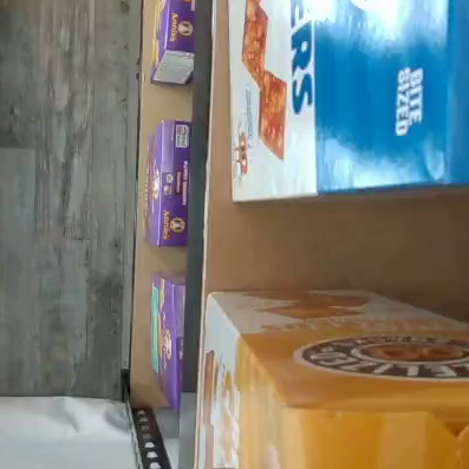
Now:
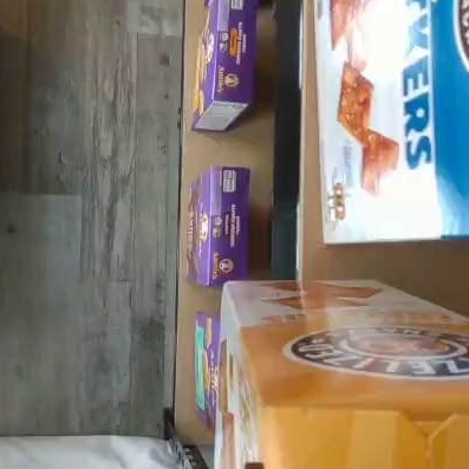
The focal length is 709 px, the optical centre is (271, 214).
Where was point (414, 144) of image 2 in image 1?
[298, 84]
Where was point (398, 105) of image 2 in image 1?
[287, 39]
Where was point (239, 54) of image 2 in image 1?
[194, 0]
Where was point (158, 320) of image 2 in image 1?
[116, 280]
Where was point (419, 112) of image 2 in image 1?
[304, 46]
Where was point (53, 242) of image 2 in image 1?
[5, 198]
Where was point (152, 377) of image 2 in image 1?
[110, 338]
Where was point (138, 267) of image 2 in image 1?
[95, 225]
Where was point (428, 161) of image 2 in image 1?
[309, 103]
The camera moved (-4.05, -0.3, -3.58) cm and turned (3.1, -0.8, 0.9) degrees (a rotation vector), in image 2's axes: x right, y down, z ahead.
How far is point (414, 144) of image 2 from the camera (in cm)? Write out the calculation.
In image 1: (298, 84)
Lens distortion: small
Corrected for the turn = (298, 84) rotated by (-3.1, 0.8, -0.9) degrees = (306, 123)
Parallax in x = 306 − 414 = -108 px
Pixels from centre = 306 − 271 = 35 px
Depth = (focal length × move right − pixels from centre × move ahead) / parallax = (709 × (-4.05) − 35 × (-3.58)) / (-108) = (-2871.45 − (-125.3)) / (-108) = -2746.15 / (-108) = 25.4 cm
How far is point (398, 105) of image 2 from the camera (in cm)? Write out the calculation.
In image 1: (287, 39)
Lens distortion: small
Corrected for the turn = (287, 39) rotated by (-3.1, 0.8, -0.9) degrees = (294, 79)
Parallax in x = 294 − 398 = -104 px
Pixels from centre = 294 − 271 = 23 px
Depth = (focal length × move right − pixels from centre × move ahead) / parallax = (709 × (-4.05) − 23 × (-3.58)) / (-104) = (-2871.45 − (-82.34)) / (-104) = -2789.11 / (-104) = 26.8 cm
